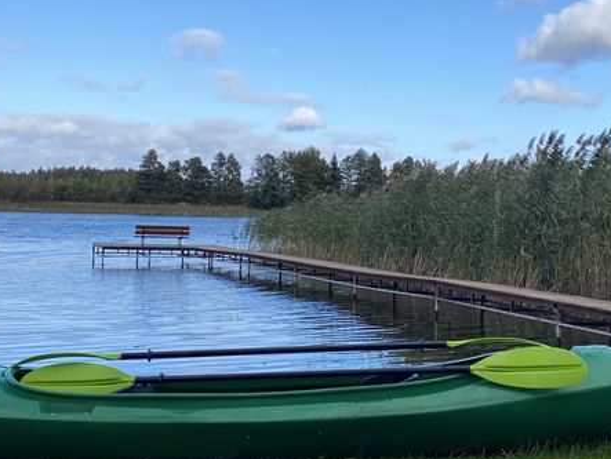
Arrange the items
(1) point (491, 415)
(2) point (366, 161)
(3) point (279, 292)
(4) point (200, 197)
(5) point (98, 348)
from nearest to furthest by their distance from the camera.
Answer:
1. (1) point (491, 415)
2. (5) point (98, 348)
3. (3) point (279, 292)
4. (2) point (366, 161)
5. (4) point (200, 197)

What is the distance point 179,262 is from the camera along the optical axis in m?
30.9

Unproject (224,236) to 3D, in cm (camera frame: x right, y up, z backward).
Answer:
(-434, -39, -5316)

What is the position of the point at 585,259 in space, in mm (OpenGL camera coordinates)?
(4061, -442, -13523)

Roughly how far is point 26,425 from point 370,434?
1793 millimetres

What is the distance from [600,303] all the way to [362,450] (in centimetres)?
721

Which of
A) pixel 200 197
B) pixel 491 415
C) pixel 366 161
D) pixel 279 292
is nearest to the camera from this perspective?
pixel 491 415

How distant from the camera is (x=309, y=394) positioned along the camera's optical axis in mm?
5152

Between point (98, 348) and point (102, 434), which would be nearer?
point (102, 434)

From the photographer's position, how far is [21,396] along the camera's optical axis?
535cm

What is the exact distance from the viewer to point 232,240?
43.4 m

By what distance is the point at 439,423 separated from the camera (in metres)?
5.02

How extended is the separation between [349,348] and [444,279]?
9697mm

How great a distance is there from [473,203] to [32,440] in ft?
41.1

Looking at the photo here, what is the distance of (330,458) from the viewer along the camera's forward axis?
522 cm

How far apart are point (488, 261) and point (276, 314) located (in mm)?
3716

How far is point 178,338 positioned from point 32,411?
25.9ft

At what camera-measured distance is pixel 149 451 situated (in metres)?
5.21

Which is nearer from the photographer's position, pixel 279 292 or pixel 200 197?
pixel 279 292

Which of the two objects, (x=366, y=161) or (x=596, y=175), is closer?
(x=596, y=175)

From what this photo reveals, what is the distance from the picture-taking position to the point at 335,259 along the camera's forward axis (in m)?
23.2

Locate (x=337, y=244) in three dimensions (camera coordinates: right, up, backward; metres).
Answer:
(0.78, -0.37, -22.99)

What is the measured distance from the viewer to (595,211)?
13122mm
